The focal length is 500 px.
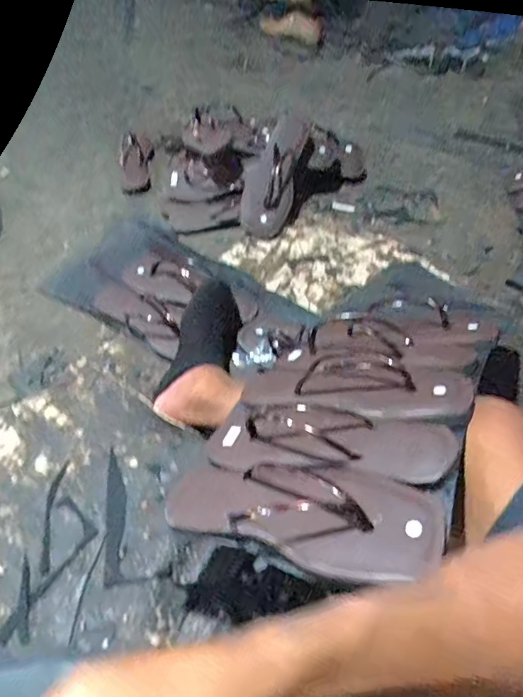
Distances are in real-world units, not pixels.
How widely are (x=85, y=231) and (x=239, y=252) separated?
1.092ft

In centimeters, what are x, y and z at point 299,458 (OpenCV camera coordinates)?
(3.6, 10.5, 47.7)

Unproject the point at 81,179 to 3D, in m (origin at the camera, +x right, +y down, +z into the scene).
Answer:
(-0.394, -0.371, 1.094)

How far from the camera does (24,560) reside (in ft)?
1.927

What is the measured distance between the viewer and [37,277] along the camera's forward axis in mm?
940

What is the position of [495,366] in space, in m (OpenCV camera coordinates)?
(0.349, 0.027, 0.745)

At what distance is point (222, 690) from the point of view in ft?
0.719

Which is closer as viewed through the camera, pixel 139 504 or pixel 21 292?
pixel 139 504

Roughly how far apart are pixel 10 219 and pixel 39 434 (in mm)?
531

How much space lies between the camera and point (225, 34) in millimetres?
1335

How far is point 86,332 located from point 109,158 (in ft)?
1.768

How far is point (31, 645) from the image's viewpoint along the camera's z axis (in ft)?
1.727

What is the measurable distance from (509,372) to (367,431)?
0.386 m

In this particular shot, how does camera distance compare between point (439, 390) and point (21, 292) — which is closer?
point (439, 390)

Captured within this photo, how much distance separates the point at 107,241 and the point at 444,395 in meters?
0.756

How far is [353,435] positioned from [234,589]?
0.252 meters

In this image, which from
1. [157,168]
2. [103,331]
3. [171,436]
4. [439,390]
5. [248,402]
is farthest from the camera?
[157,168]

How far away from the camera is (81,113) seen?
3.701 feet

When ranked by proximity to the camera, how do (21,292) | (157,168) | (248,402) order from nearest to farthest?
(248,402) < (21,292) < (157,168)

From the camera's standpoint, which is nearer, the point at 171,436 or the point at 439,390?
the point at 439,390

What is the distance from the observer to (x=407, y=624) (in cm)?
24.6

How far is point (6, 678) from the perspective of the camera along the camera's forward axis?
1.665ft

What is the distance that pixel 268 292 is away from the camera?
89.1cm
